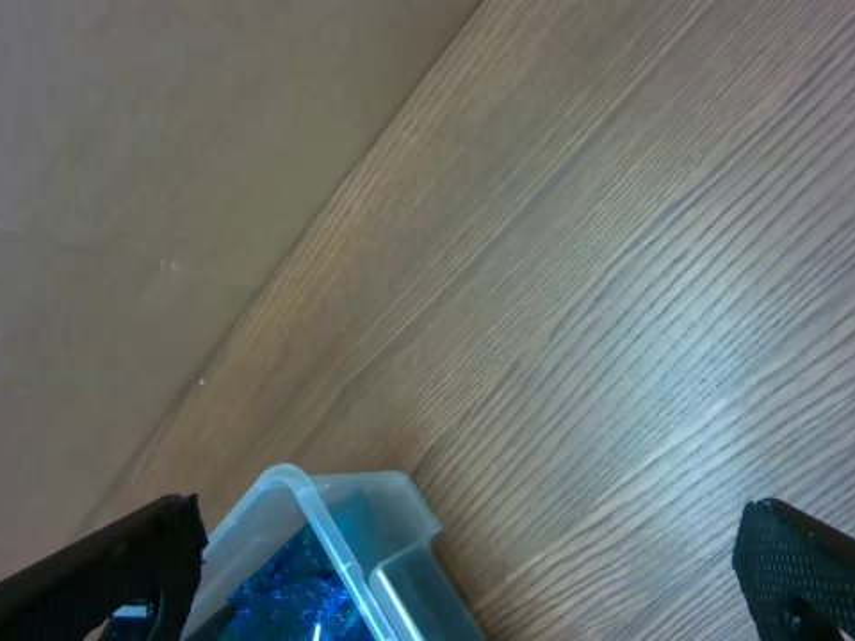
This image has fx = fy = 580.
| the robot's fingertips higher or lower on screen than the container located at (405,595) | higher |
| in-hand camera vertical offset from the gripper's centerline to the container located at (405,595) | 26.5 centimetres down |
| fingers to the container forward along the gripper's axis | 20.8 centimetres |
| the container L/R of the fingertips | left |
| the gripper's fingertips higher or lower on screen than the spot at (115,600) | higher |
